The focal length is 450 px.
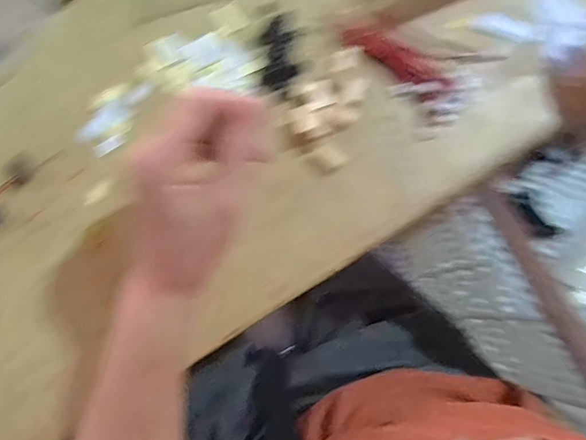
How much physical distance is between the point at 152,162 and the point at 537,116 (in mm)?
326

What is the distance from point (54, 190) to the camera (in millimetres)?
346

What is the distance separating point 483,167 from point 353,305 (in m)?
0.228

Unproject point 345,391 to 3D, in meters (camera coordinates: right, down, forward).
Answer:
(0.044, 0.160, 0.447)

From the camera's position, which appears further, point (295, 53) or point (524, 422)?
point (295, 53)

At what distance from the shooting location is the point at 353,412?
0.415 meters

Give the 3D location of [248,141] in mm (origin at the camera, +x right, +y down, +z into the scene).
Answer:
(-27, -44, 246)

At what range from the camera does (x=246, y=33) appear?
386 mm

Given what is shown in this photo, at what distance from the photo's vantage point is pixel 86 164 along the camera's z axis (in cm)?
35.5

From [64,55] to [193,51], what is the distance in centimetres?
11.6

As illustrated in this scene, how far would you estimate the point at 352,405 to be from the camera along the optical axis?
42.4cm

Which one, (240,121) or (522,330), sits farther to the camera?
(522,330)

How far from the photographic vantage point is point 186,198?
232 mm

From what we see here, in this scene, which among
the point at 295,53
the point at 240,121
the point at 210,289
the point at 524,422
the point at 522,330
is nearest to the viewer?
the point at 240,121

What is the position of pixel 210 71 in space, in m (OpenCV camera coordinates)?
(-0.074, -0.129, 0.373)

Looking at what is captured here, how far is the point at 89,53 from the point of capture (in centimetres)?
37.4

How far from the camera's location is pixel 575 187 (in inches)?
33.35

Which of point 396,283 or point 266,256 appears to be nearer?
point 266,256

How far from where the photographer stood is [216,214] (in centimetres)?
23.9

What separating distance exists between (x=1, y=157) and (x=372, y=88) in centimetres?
31.7

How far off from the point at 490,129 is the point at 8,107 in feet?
1.315

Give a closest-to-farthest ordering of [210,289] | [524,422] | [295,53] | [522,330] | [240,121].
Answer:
[240,121] → [210,289] → [524,422] → [295,53] → [522,330]

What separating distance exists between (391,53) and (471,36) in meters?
0.070
